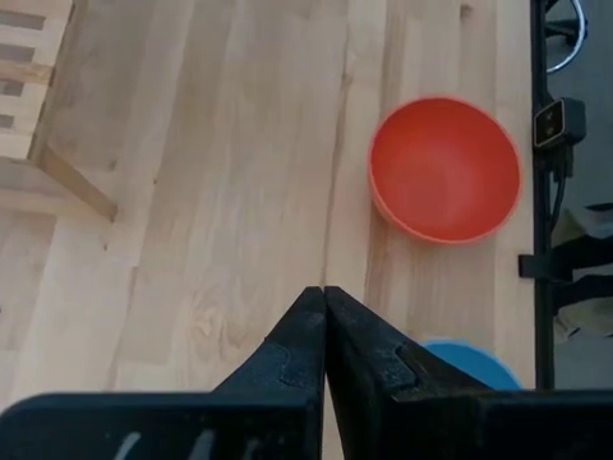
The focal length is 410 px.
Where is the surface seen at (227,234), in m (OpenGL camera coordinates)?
(-0.083, -0.005, -0.433)

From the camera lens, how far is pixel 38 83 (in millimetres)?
276

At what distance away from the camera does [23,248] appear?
0.408 m

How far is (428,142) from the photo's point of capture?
0.458m

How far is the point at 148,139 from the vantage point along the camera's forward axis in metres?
0.449

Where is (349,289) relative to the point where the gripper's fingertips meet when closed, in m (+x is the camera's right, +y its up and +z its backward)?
(0.039, -0.042, -0.323)

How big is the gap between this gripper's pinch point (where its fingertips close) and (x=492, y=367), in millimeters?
312

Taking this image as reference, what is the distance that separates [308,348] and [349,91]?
0.460 meters

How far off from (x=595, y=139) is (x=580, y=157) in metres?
0.092

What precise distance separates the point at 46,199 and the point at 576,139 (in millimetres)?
563

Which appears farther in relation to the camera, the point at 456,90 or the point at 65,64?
the point at 456,90

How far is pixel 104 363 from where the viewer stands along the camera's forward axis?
0.391m

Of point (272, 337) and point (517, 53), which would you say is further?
point (517, 53)

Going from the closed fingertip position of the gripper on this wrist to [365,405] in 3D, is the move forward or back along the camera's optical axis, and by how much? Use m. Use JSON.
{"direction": "back", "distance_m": 0.042}

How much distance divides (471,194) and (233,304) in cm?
27.6

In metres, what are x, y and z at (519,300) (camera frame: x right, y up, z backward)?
(0.227, -0.076, -0.449)

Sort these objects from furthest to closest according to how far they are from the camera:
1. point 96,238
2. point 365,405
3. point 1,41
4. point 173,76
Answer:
point 173,76 > point 96,238 > point 1,41 > point 365,405

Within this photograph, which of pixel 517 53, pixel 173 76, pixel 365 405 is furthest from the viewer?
pixel 517 53

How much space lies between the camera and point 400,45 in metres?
0.511

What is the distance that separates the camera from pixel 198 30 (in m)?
0.488

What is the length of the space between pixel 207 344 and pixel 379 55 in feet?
1.269

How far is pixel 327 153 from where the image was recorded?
0.467 m

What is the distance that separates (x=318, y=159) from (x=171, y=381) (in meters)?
0.277

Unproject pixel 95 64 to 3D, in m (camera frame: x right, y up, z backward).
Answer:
(-0.244, 0.190, -0.464)

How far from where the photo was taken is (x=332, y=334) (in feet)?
0.282

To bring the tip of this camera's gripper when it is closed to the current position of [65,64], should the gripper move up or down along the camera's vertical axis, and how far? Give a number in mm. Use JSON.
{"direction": "up", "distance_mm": 140}
